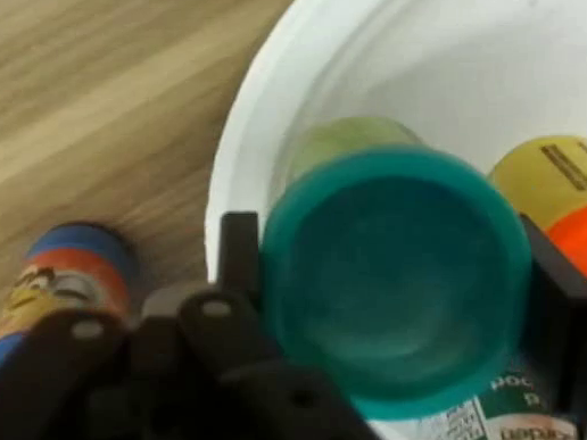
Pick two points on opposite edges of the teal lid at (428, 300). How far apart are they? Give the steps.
Real size ≈ 5.1 cm
Endpoints: (288, 184), (506, 364)
Size in pixels = √((506 − 288)² + (364 − 184)²) = 283 px
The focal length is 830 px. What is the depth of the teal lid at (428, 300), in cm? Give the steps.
Depth = focal length × real size / size in pixels = 830 × 5.1 / 283 = 15.0 cm
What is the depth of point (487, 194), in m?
0.148
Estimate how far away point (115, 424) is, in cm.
11.4
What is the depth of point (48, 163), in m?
0.235
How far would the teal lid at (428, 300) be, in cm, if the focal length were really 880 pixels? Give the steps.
Depth = focal length × real size / size in pixels = 880 × 5.1 / 283 = 15.9 cm
